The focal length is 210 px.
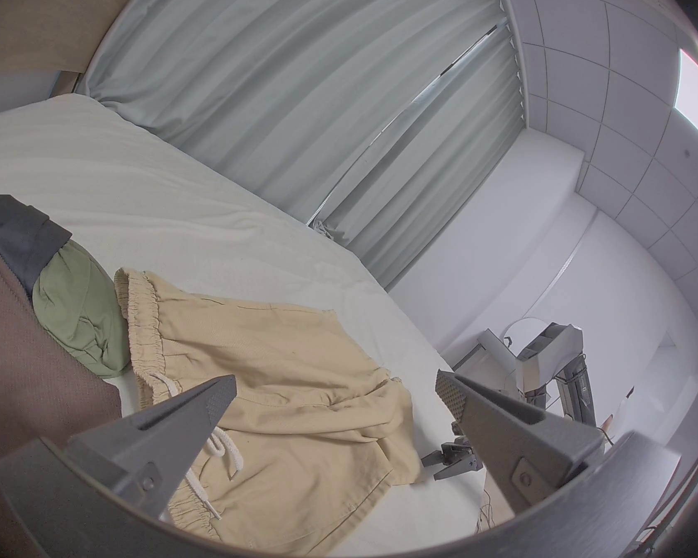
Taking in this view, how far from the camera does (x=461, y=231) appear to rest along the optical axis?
212.0 centimetres

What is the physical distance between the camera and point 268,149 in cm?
92.7

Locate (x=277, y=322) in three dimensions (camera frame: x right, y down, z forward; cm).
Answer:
(-13.0, 8.0, 38.0)

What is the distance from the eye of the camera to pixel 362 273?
1.387 meters

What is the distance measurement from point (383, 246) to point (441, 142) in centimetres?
99.0

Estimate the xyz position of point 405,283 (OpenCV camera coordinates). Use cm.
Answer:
(62.3, 4.7, 233.2)

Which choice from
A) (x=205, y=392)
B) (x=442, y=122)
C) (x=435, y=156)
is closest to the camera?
(x=205, y=392)

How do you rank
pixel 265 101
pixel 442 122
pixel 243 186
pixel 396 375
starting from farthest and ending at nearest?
pixel 442 122 → pixel 243 186 → pixel 265 101 → pixel 396 375

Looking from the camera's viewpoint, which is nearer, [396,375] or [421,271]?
[396,375]

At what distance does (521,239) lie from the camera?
72.91 inches

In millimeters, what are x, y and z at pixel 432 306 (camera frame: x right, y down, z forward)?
(875, 288, 2188)

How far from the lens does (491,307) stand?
220.3 cm

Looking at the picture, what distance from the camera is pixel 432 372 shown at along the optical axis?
0.793 m

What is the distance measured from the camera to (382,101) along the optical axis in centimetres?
101.1

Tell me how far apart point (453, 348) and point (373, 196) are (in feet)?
6.269

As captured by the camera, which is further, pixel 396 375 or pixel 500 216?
pixel 500 216

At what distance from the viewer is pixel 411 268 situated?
232.3cm

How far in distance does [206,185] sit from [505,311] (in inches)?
110.85

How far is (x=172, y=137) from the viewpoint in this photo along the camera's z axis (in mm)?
636

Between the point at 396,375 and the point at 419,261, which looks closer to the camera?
the point at 396,375

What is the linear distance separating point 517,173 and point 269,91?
8.207 ft

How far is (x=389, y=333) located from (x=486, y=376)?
2.187 metres

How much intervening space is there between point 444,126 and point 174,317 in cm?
183.7
